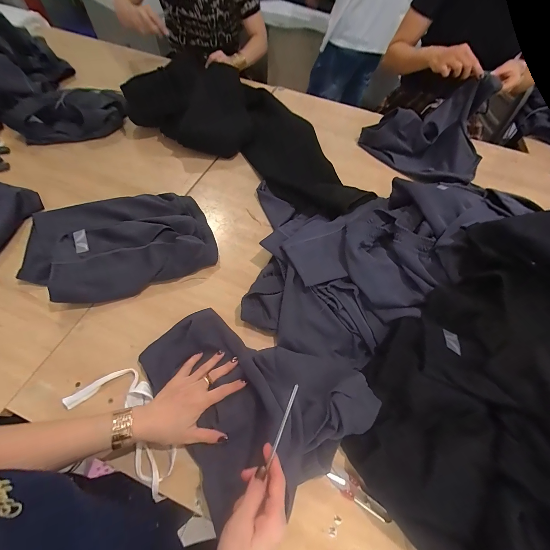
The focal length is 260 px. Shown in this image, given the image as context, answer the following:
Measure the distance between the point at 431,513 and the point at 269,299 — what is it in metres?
0.387

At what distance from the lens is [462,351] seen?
1.352 feet

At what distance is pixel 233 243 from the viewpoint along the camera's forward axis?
2.036 ft

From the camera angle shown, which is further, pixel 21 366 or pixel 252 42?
pixel 252 42

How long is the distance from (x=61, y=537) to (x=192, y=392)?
23.3 cm

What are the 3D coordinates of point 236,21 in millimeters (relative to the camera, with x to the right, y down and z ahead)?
(-141, -927, 964)

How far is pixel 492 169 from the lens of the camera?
806mm

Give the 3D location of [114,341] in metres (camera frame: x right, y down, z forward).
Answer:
(-0.294, 0.121, 0.482)

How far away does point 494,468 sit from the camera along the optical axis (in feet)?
1.101

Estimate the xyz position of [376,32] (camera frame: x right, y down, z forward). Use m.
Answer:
(0.442, -1.057, 1.150)

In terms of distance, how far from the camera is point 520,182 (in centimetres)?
77.3

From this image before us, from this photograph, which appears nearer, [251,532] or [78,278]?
[251,532]

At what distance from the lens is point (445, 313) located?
45.8cm

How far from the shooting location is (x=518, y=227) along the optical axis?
379 mm

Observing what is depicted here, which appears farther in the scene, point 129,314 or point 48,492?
point 129,314

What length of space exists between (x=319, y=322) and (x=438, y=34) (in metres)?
1.112

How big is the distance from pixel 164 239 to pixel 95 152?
417mm

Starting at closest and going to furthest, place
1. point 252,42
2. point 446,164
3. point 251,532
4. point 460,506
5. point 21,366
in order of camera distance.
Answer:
point 251,532 → point 460,506 → point 21,366 → point 446,164 → point 252,42

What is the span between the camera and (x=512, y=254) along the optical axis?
377mm

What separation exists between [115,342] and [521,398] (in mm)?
619

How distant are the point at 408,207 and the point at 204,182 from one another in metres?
0.511

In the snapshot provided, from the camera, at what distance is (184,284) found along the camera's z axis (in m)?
0.557

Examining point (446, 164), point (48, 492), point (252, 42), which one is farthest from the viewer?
point (252, 42)
